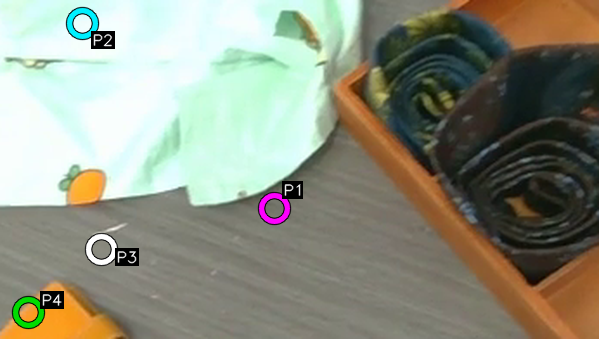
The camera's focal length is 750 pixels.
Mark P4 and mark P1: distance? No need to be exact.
approx. 18 cm
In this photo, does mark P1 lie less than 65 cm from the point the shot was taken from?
yes
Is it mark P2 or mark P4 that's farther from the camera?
mark P2
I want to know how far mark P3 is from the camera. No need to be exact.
approx. 50 cm
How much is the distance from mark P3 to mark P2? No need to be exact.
approx. 18 cm
